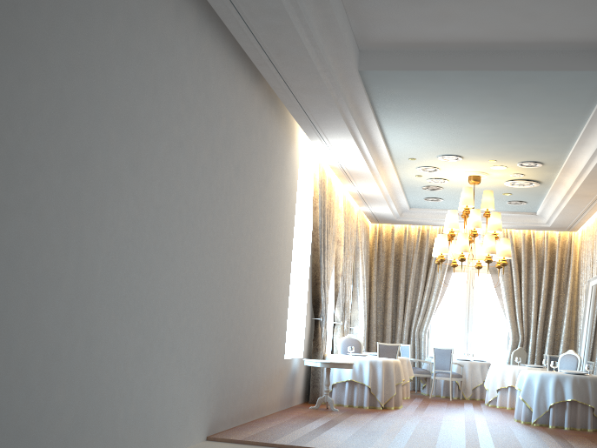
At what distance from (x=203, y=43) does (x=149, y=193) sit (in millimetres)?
1913

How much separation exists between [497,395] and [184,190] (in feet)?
33.4

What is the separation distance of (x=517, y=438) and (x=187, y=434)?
4688 mm

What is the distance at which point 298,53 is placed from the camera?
8.13 m

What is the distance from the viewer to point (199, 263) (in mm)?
7704

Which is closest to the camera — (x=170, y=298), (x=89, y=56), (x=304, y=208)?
(x=89, y=56)

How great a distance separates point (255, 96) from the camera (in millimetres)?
9461

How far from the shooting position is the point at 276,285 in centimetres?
1089

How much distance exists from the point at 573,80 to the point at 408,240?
10569 mm

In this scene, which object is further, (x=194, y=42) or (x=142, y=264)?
(x=194, y=42)

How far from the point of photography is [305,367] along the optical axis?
43.1 feet

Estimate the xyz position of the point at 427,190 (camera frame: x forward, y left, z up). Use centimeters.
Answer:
(1613, -271, 69)

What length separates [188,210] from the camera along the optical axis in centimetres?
734

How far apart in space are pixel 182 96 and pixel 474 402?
1134 cm

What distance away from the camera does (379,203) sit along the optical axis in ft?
54.2

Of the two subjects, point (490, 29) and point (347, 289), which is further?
point (347, 289)

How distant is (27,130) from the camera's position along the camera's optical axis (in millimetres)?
4651

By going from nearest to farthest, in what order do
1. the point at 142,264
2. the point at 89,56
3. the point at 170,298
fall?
the point at 89,56 < the point at 142,264 < the point at 170,298

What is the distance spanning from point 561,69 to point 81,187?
230 inches

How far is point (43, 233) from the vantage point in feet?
15.9

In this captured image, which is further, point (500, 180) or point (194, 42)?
point (500, 180)

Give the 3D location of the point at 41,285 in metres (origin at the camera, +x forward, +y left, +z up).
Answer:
(4.86, 1.62, -0.39)

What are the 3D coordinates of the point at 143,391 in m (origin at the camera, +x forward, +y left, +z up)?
(6.48, 1.30, -1.41)
